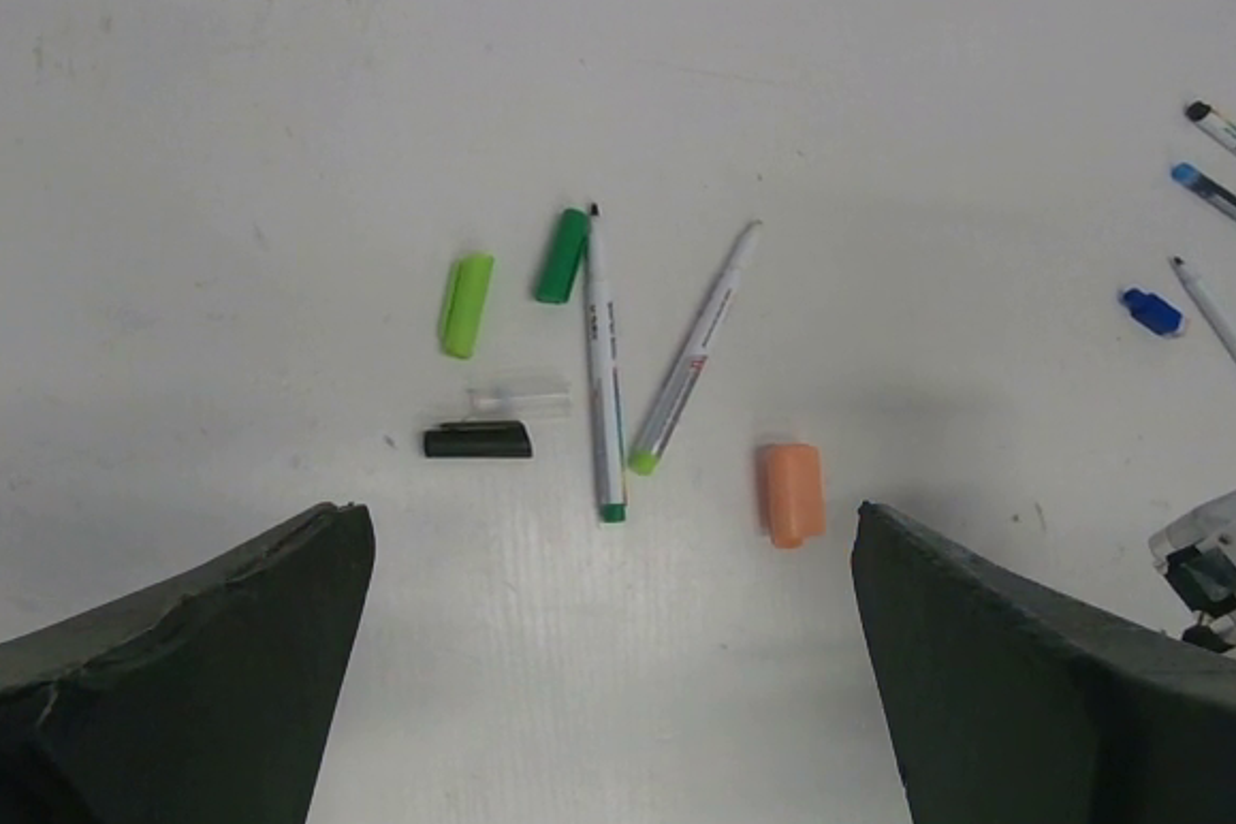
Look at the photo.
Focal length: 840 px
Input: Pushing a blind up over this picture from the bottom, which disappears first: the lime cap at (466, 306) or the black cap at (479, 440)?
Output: The black cap.
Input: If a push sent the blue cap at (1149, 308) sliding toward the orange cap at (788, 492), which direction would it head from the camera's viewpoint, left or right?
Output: Left.
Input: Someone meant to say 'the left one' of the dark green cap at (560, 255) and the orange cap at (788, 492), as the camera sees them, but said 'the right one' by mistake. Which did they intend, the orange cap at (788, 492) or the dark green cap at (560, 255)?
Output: The dark green cap.
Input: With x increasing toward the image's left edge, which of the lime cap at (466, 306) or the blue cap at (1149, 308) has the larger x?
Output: The lime cap.
